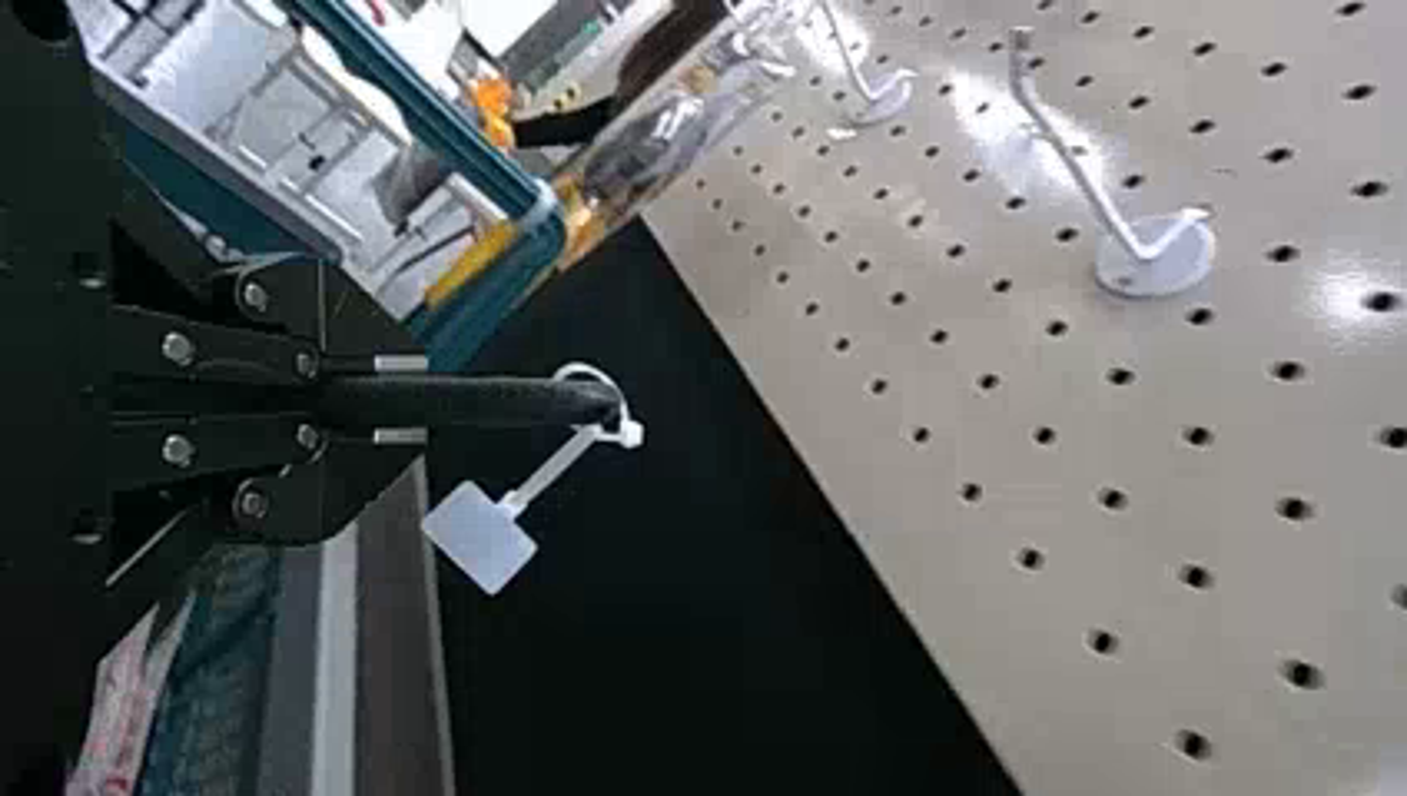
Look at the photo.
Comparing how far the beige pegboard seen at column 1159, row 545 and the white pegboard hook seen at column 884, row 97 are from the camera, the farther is the white pegboard hook.
